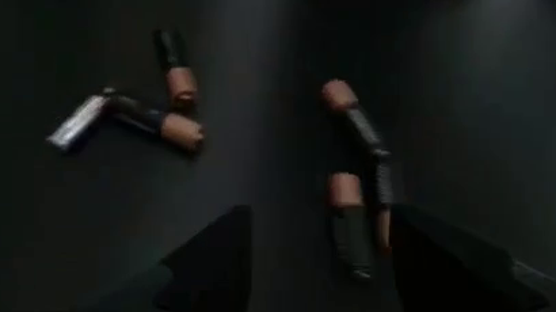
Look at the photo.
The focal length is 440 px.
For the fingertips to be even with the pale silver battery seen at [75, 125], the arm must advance eleven centimetres.
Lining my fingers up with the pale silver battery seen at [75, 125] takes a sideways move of eleven centimetres to the left.
